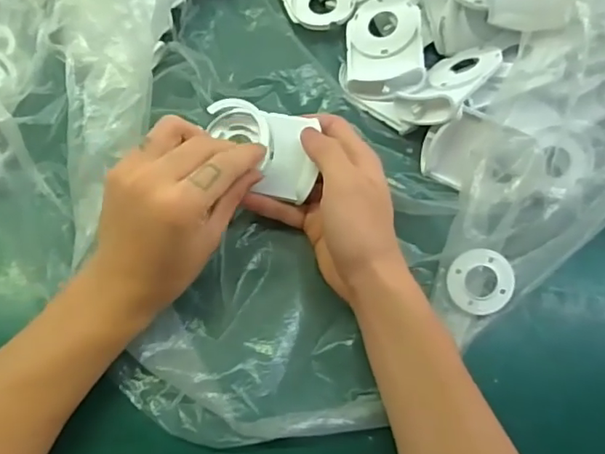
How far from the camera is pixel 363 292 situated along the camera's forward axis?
1.091 ft

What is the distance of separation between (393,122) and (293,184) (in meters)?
0.108

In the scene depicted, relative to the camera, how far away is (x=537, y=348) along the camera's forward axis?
39.0cm

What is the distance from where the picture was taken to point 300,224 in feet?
1.284

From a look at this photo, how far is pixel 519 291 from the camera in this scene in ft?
1.254

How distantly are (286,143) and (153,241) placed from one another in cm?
12.4

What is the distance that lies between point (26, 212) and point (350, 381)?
24.9 cm

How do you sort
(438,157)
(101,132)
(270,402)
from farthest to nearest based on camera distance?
(438,157), (101,132), (270,402)

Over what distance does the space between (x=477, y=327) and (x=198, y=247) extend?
0.197m

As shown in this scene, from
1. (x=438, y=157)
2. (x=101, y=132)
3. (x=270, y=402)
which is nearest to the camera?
(x=270, y=402)

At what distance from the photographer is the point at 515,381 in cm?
37.9

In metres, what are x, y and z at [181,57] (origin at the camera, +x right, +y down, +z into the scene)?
(-0.096, -0.134, 0.436)

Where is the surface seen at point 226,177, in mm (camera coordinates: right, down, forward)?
(-44, -29, 319)

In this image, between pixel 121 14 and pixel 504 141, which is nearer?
pixel 121 14

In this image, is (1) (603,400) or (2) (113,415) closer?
(2) (113,415)

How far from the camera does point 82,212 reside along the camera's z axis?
1.221ft

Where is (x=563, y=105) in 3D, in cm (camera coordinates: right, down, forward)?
(18.2, -8.4, 39.3)

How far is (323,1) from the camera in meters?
0.474

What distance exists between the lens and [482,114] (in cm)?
39.0

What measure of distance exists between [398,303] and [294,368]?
0.272ft

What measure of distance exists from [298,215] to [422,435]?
6.50 inches

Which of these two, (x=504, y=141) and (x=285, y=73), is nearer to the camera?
(x=504, y=141)

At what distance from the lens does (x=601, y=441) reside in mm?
380
